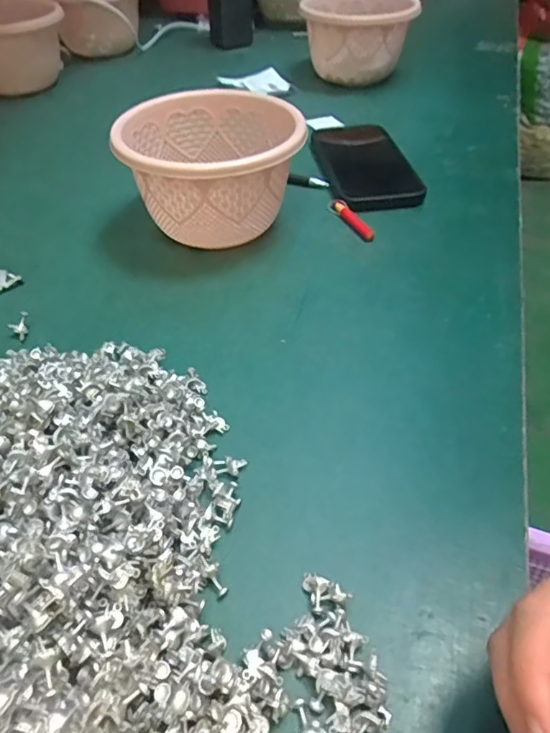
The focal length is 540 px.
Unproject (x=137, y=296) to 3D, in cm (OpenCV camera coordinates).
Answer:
(-10.3, -5.3, 40.1)

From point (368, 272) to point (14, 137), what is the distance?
465 millimetres

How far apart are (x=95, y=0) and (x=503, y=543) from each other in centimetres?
80.2

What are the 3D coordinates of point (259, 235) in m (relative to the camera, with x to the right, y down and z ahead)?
(-0.013, -0.107, 0.439)

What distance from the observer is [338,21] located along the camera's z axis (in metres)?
0.630

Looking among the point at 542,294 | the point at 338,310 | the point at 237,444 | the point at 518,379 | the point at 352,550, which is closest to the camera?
the point at 352,550

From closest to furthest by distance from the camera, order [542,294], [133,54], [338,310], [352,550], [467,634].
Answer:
[467,634], [352,550], [338,310], [133,54], [542,294]

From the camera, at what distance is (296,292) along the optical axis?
40.6 centimetres

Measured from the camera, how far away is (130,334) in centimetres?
37.2

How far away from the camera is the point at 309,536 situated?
274mm

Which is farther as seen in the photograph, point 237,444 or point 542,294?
point 542,294

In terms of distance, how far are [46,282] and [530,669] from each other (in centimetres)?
38.4

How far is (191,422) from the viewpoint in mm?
311

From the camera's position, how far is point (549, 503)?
1082 millimetres

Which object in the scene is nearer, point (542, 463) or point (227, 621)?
point (227, 621)

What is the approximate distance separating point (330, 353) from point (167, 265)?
15.5 cm

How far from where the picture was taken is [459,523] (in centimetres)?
27.9

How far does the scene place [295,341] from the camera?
370 millimetres

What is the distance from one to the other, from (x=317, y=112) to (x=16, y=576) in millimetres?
631

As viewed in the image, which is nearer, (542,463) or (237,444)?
(237,444)

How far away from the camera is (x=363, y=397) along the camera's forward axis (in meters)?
0.336

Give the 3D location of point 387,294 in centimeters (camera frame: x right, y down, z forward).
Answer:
(8.4, -5.3, 40.2)

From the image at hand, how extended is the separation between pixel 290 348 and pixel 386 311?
8.0 cm
